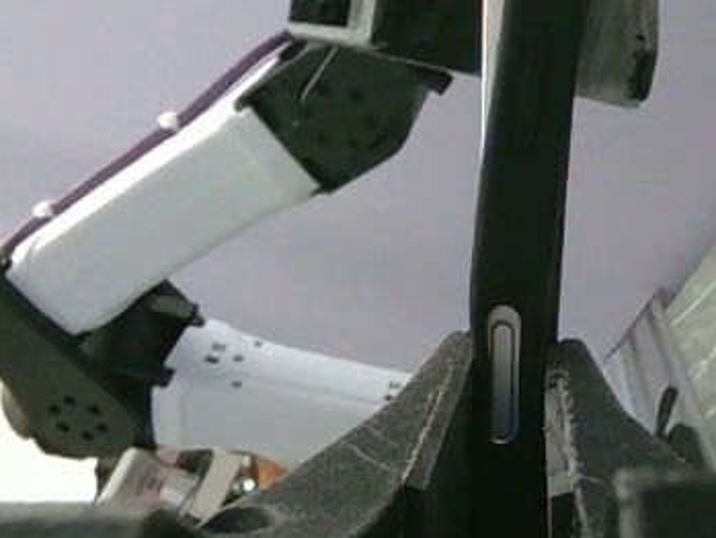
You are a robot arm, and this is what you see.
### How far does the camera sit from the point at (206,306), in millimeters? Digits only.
871

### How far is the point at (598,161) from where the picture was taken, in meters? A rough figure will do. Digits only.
0.75

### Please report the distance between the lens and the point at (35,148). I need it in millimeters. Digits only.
874

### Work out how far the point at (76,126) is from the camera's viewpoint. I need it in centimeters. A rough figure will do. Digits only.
86

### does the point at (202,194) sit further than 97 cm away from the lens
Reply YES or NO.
NO

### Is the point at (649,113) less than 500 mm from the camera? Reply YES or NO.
NO

